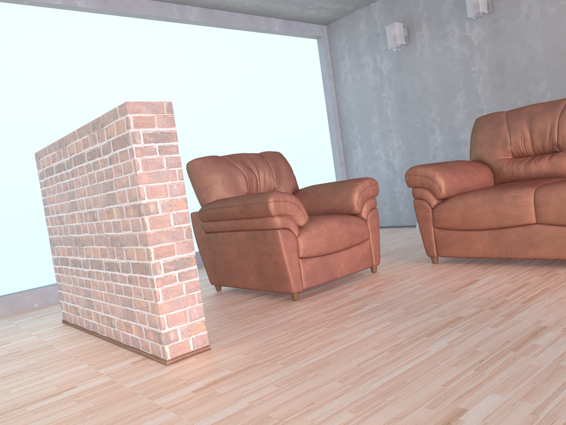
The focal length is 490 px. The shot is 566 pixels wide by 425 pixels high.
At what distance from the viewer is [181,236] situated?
6.67 feet

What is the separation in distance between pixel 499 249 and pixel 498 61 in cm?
233

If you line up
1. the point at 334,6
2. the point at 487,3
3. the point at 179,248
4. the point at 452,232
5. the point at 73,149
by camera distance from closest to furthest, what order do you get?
the point at 179,248, the point at 73,149, the point at 452,232, the point at 487,3, the point at 334,6

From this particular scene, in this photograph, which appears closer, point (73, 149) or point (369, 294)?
point (73, 149)

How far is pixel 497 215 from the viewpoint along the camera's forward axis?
9.18 feet

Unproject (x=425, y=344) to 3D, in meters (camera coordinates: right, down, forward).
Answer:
(0.52, 0.48, 1.79)

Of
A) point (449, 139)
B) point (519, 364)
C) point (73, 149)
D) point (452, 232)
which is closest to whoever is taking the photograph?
point (519, 364)

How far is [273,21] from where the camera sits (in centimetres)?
535

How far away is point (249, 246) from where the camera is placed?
2.87 m

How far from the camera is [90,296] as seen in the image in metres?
2.58

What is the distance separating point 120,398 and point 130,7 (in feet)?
12.0

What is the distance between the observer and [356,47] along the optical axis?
5.58 meters

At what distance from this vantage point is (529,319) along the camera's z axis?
1895 mm

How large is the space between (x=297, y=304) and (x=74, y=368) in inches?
44.7

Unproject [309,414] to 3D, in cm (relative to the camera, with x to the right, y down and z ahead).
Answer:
(8, 57, 138)

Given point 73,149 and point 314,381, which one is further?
point 73,149

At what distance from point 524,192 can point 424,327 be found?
1.19m

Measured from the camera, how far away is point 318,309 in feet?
8.16

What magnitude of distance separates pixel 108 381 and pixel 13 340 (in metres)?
1.24

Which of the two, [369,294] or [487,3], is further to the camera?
[487,3]

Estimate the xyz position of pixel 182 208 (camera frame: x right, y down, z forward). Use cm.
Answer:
(-42, -1, 205)

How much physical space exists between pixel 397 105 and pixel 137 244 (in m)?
3.95

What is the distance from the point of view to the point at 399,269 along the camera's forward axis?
3.19m
